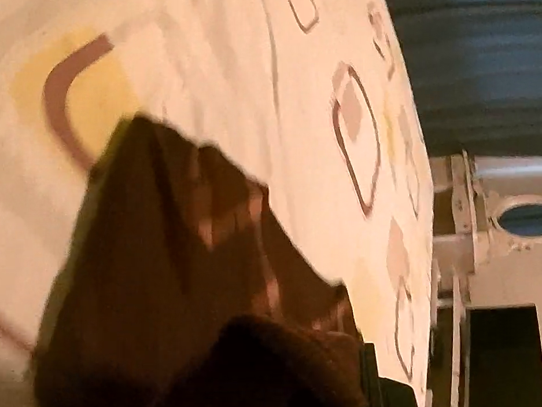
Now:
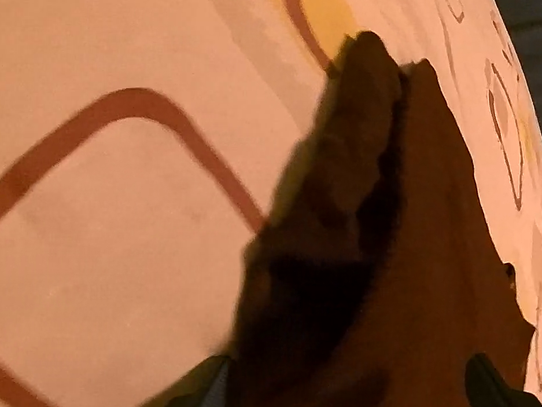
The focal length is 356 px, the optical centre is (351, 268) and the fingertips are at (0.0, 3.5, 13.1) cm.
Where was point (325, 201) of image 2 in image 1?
[77, 343]
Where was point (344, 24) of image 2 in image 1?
[119, 105]
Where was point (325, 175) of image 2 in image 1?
[75, 314]
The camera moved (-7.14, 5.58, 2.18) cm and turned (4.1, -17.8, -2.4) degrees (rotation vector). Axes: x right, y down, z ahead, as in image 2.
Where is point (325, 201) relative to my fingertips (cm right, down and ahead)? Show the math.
In image 1: (77, 343)
Lens distortion: noticeable, but triangulation still works here
With the camera's turn undone = (77, 343) rotated by (-4.1, 17.8, 2.4) degrees = (218, 348)
Parallax in y = 348 − 201 = 147 px
Pixels from centre = 348 − 268 = 80 px
Depth = (focal length × move down − pixels from centre × move ahead) ÷ parallax = (356 × 5.58 − 80 × 2.18) ÷ 147 = (1986.48 − 174.4) ÷ 147 = 1812.08 ÷ 147 = 12.3 cm
Right of the camera = (x − centre x) × depth ÷ focal length = (325 − 351) × 12.3 ÷ 356 = -0.9 cm
Down from the camera = (y − centre y) × depth ÷ focal length = (201 − 268) × 12.3 ÷ 356 = -2.3 cm
From the fingertips = (right, down, depth) − fingertips = (-0.9, -2.3, 12.3) − (0.0, 3.5, 13.1) = (-0.9, -5.8, -0.8) cm
Between the fingers? no
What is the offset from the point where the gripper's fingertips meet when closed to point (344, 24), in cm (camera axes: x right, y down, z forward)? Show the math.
In image 1: (119, 105)
Lens distortion: too large to triangulate
Depth ≈ 16.6 cm
Right of the camera ≈ -0.4 cm
Down from the camera ≈ -13.8 cm
From the fingertips = (right, down, depth) − fingertips = (-0.4, -13.8, 16.6) − (0.0, 3.5, 13.1) = (-0.4, -17.3, 3.5) cm
Between the fingers? no
